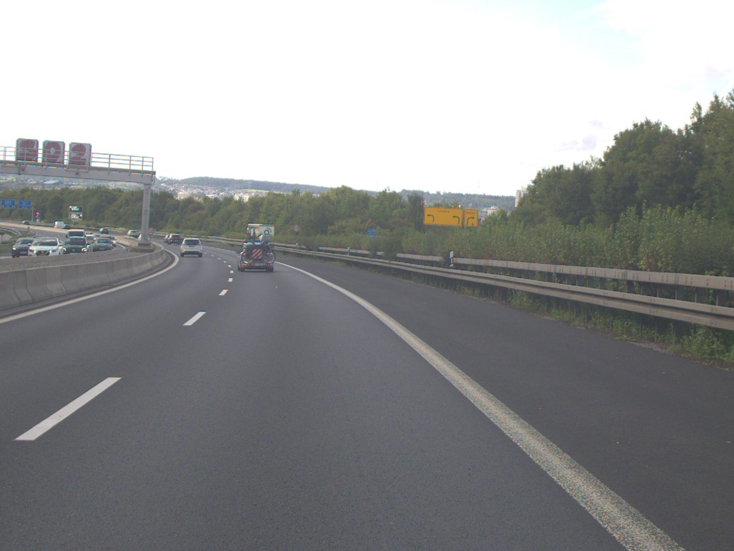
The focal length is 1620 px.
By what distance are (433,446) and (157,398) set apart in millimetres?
4376

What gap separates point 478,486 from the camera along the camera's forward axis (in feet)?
33.9

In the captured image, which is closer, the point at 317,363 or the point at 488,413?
the point at 488,413

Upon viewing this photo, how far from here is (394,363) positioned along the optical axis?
2081 cm

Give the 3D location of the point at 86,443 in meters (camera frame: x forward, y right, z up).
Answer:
(12.27, -2.14, -1.27)

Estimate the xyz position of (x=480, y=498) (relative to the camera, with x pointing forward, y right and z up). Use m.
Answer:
(9.87, 0.69, -1.35)

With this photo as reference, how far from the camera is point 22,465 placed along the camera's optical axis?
36.6 ft

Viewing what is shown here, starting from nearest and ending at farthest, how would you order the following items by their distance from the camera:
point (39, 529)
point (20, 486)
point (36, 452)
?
point (39, 529)
point (20, 486)
point (36, 452)

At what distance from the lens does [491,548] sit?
8.28 meters

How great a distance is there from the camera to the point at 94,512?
9216 millimetres

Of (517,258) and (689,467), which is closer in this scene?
(689,467)

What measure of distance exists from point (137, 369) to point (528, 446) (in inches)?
318

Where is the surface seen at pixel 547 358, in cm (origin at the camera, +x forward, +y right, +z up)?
(2195, 245, -111)

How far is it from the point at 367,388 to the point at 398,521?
8.06 m

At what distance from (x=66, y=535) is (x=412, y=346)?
15.7 metres

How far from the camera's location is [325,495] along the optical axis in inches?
393

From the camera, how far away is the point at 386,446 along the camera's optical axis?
12.3 metres

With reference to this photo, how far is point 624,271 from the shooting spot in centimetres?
3184

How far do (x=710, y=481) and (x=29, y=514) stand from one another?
14.4 feet

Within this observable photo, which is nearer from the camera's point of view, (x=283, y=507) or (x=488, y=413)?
(x=283, y=507)

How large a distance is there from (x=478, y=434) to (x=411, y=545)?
4782mm

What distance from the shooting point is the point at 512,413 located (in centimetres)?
1466

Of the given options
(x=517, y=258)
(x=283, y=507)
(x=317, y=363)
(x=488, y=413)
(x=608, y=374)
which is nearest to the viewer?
(x=283, y=507)
